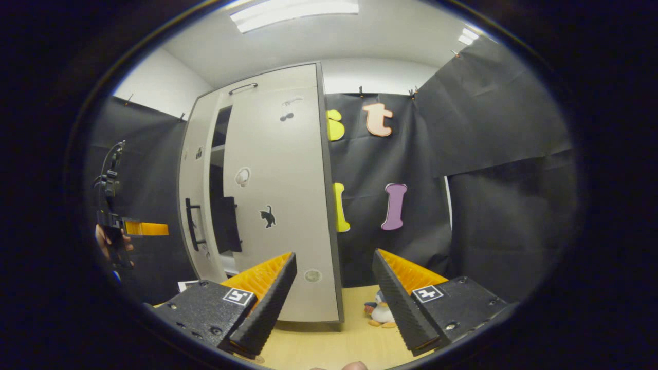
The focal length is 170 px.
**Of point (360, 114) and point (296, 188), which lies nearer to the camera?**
point (296, 188)

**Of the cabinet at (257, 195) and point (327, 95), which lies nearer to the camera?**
the cabinet at (257, 195)

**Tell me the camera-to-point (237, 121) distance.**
approximately 16.9 in

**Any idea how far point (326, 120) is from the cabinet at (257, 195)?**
approximately 11.7 in

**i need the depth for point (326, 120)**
approximately 16.1 in

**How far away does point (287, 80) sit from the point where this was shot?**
approximately 16.8 in

